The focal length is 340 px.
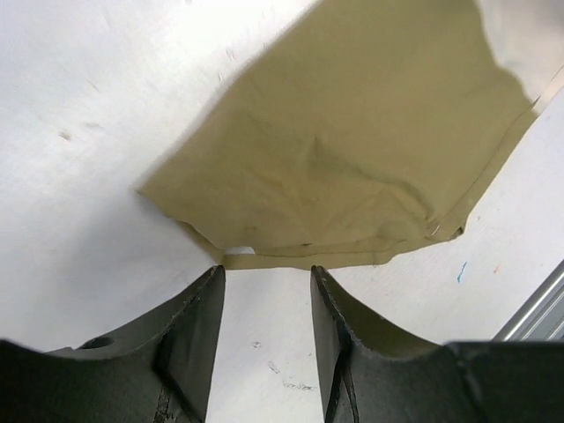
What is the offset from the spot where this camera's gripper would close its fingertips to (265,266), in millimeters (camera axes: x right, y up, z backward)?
(-5, -6, -50)

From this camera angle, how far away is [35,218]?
6.06 inches

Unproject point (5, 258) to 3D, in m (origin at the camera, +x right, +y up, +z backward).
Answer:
(-0.128, -0.020, -0.153)

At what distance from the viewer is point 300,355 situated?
0.734ft

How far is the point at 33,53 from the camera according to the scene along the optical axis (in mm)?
140

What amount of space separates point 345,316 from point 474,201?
19.7 centimetres

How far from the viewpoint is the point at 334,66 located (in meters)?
0.18

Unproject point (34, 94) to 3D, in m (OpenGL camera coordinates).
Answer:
(-0.107, 0.050, -0.143)

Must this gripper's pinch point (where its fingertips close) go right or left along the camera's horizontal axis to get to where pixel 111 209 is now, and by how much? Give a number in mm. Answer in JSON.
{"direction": "left", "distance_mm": 76}

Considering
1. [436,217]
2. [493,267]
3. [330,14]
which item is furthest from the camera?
[493,267]

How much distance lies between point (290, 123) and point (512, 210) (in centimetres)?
19.3

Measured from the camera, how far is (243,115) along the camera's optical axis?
17.2 centimetres

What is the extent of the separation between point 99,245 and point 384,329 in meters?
0.14

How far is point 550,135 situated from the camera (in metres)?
0.26

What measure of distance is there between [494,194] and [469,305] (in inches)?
3.52

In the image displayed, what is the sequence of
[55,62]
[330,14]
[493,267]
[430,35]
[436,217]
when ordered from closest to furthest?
1. [55,62]
2. [330,14]
3. [430,35]
4. [436,217]
5. [493,267]

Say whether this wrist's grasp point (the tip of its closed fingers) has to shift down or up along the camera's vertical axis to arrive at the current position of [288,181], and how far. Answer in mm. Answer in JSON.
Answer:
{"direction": "up", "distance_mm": 42}

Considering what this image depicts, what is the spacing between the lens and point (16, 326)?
0.16m

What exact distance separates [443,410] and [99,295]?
17.6 centimetres

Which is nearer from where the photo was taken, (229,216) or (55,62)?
(55,62)

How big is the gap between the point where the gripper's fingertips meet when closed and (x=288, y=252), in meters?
0.05

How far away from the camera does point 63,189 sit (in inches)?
6.10

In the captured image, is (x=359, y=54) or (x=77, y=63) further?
(x=359, y=54)

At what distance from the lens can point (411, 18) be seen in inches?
7.49

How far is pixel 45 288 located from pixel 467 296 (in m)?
0.28

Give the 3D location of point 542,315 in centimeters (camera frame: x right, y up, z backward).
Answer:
(22.5, -8.9, -30.1)
